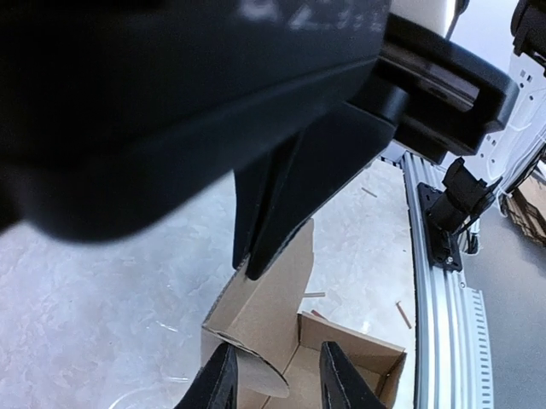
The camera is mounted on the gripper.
The camera depth at the spot at pixel (455,254) is 17.2 inches.
The estimated depth of the spot at pixel (457,391) from the camera is 11.2 inches.
The spot at pixel (496,144) lies at roughly 12.5 inches from the camera.
Along the camera's viewing axis, the spot at pixel (152,325) is 10.6 inches out.
